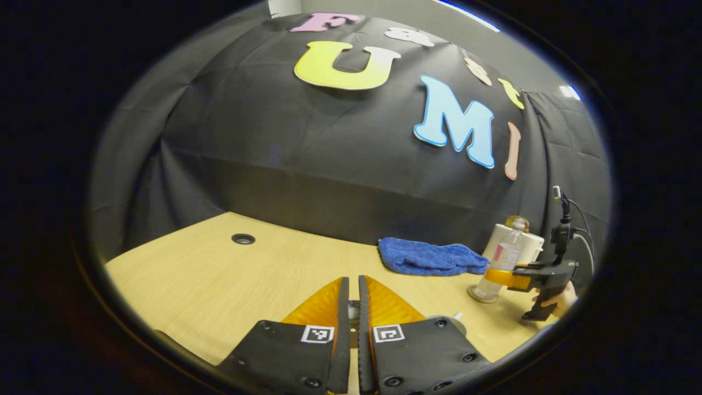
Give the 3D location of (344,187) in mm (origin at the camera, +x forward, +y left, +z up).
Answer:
(473, 22, 49)

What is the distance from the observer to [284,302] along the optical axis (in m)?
0.188

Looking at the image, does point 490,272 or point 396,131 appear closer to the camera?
point 490,272

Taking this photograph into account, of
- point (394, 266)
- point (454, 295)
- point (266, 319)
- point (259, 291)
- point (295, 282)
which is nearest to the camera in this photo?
point (266, 319)

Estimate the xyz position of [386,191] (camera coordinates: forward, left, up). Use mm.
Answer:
(483, -97, 38)

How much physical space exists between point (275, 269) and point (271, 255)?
0.056 m

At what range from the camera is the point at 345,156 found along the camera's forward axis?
456 mm

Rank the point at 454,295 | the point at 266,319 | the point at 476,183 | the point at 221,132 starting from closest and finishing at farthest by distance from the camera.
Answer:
1. the point at 266,319
2. the point at 454,295
3. the point at 221,132
4. the point at 476,183

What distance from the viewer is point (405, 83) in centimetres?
42.4

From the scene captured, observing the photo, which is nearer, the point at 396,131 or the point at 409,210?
the point at 396,131

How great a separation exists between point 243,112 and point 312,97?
0.729ft

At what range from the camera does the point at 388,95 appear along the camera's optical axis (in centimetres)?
43.0

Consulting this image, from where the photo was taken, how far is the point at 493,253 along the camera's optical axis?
47.3 cm

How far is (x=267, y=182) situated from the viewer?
1.497 ft

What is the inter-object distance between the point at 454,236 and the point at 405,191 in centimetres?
27.0

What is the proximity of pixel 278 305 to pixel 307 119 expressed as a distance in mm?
488

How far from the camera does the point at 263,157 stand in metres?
0.436

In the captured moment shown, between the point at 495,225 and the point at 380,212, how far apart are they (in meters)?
0.492

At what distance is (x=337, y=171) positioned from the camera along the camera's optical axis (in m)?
0.462

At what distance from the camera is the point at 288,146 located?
0.436 metres

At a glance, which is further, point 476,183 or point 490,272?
point 476,183

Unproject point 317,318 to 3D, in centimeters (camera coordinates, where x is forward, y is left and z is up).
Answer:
(7.4, 1.8, -7.0)

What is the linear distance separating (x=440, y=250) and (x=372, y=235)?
8.73 inches
